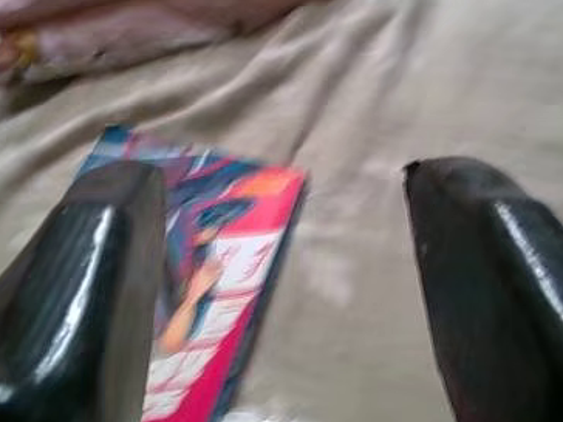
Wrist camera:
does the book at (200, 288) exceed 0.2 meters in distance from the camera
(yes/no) Yes.
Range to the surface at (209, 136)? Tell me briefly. I'd say 0.450 meters.
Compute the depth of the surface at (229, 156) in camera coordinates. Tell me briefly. The depth is 0.431 meters.
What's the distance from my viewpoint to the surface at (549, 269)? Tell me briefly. Looks like 0.065 meters.
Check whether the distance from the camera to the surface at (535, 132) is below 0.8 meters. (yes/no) Yes.
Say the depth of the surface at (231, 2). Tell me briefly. The camera is 0.513 meters from the surface at (231, 2).
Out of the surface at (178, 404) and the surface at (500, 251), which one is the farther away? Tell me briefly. My answer is the surface at (178, 404).
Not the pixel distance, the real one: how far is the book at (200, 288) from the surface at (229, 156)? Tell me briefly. Close to 0.104 meters.
